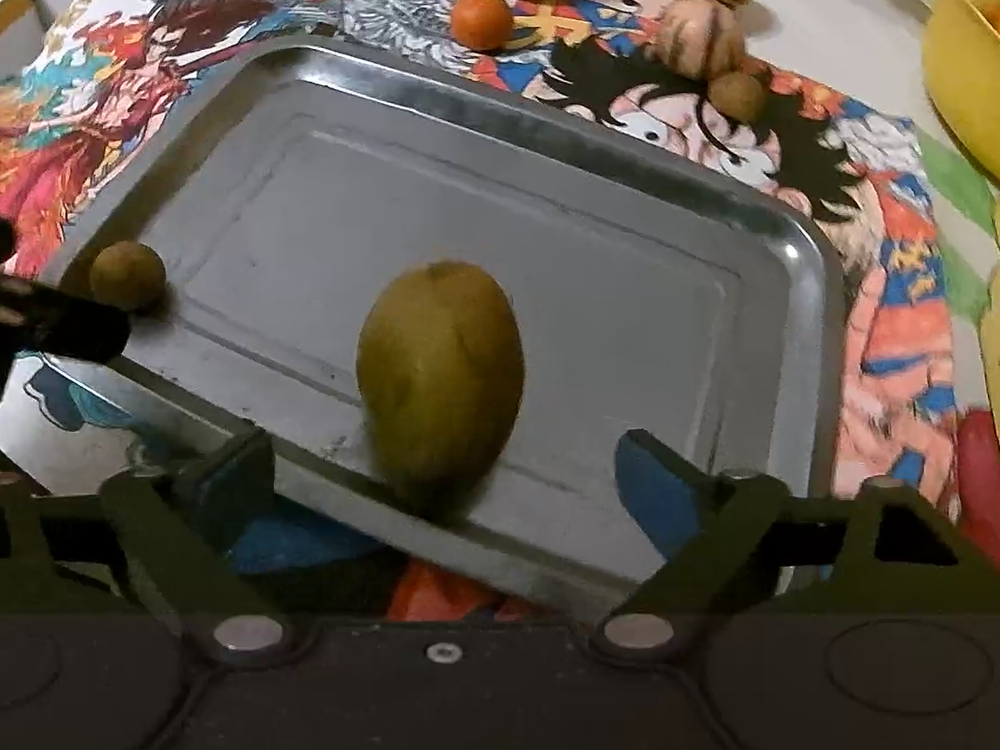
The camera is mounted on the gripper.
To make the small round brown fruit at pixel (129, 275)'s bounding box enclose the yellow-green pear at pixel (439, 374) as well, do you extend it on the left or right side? right
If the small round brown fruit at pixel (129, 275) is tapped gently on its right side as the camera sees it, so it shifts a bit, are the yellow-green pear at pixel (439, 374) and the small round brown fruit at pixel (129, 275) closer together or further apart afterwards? further apart
